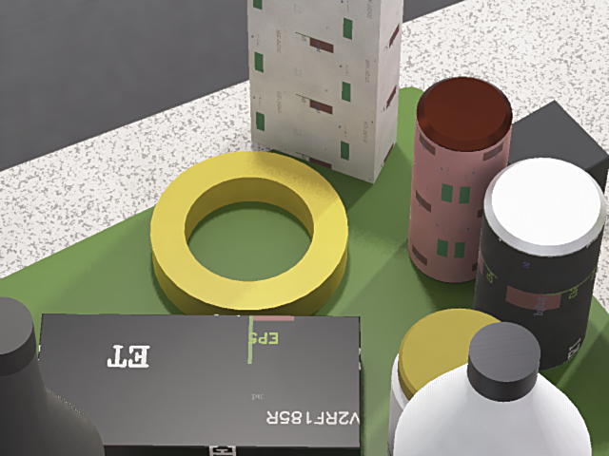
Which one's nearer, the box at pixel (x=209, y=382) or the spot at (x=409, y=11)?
box at pixel (x=209, y=382)

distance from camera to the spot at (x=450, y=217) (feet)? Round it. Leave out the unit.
4

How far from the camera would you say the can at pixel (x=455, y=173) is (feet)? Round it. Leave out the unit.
4

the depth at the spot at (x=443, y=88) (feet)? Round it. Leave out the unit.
4

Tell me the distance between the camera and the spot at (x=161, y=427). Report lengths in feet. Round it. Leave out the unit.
4

